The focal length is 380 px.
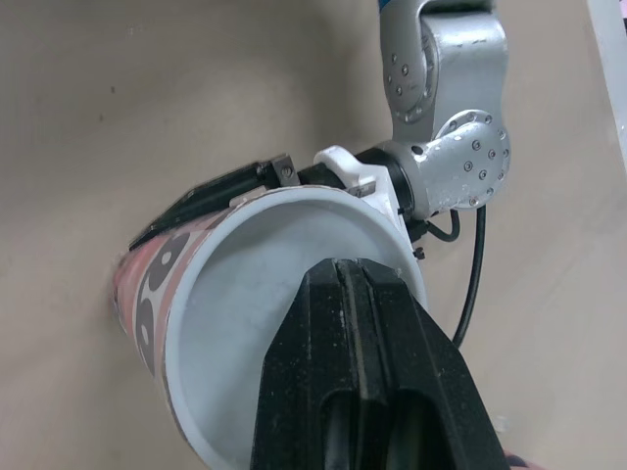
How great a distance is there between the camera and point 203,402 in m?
0.09

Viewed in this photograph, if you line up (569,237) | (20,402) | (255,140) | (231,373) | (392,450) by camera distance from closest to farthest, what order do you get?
(392,450) → (231,373) → (20,402) → (255,140) → (569,237)

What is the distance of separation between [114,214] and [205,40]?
0.10 metres

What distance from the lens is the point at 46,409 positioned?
17.5 cm

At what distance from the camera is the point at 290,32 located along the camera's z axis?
236mm

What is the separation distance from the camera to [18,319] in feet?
0.56

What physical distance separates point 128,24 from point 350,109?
13.7 cm

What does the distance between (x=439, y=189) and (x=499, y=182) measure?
1.61 inches

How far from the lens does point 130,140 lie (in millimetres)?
191

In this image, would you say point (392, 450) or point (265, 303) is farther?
point (265, 303)

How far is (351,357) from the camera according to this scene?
6.1 cm

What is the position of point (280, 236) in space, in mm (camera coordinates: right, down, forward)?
(-9, 0, 102)

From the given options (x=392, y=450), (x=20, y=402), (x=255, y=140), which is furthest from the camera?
(x=255, y=140)

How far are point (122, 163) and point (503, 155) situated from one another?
0.20 metres

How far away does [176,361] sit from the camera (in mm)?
76

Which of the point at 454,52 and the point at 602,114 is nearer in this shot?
the point at 454,52

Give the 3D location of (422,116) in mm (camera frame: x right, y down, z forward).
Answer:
(55, -61, 197)

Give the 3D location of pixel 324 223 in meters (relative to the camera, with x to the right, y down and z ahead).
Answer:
(0.003, -0.003, 0.103)

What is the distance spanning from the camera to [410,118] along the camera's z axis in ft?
0.67

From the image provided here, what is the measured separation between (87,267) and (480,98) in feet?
0.70

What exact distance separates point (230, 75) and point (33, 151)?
10.5cm

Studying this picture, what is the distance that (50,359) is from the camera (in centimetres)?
17.6

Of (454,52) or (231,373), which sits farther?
(454,52)
